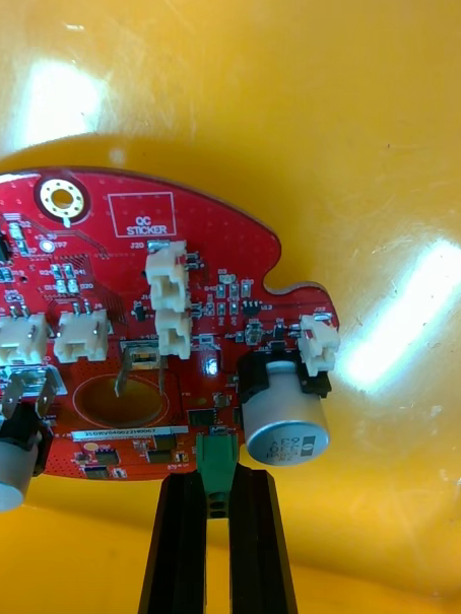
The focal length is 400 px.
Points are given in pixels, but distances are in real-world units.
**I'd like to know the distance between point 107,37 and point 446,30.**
~2.1 inches

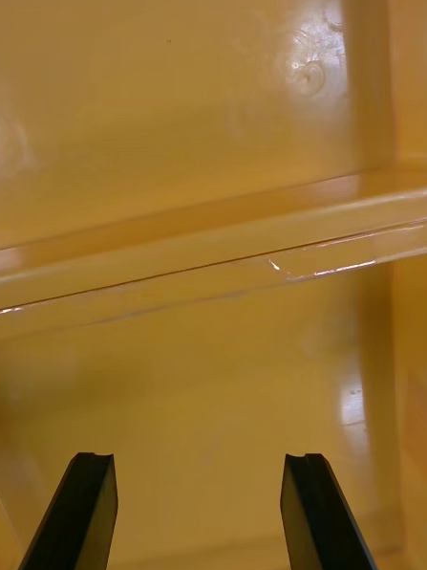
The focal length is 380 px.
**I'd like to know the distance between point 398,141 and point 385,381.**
~6.3 inches

